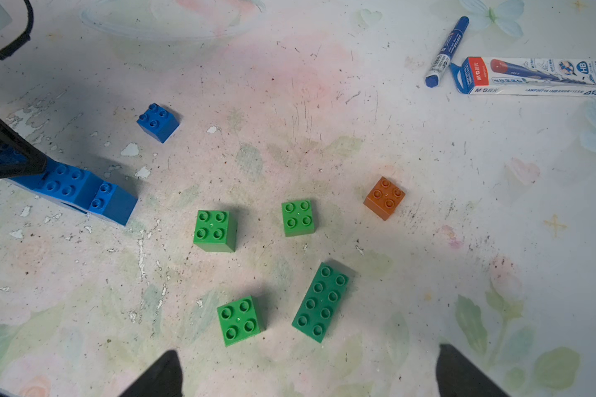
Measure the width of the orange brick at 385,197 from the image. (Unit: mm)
31 mm
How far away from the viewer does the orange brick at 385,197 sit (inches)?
12 in
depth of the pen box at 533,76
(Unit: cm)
37 cm
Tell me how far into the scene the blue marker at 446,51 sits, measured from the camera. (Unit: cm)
37 cm
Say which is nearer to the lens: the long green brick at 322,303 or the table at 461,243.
the long green brick
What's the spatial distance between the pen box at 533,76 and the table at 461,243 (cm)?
24 cm
